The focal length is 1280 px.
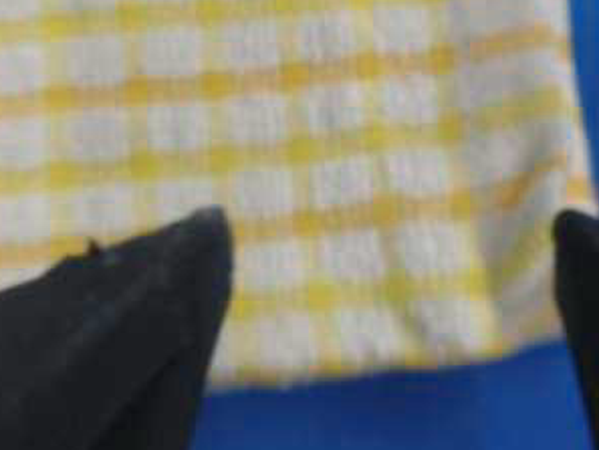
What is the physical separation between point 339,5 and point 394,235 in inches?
1.75

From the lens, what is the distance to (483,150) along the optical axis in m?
0.23

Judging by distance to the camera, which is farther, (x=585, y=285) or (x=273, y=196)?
(x=273, y=196)

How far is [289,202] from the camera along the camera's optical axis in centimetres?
23.0

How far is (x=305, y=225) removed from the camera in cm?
22.9

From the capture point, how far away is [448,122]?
23.3cm

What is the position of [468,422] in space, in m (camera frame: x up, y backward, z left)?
(-0.035, -0.228, -0.030)

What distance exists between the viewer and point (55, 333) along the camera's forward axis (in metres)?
0.11

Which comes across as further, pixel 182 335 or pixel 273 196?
pixel 273 196

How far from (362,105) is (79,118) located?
5.1 cm

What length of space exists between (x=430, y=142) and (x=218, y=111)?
3.9cm

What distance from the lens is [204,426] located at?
0.23 metres

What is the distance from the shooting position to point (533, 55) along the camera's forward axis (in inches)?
9.04

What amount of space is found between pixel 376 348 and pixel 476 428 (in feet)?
0.08

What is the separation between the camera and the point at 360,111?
233 mm

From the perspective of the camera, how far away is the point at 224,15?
23.8cm

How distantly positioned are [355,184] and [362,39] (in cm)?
2.8

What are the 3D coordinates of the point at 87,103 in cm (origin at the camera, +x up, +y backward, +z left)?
(2.2, -23.6, 3.8)

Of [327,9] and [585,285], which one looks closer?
[585,285]

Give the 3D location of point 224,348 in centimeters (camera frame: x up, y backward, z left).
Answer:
(-2.1, -22.4, 1.3)
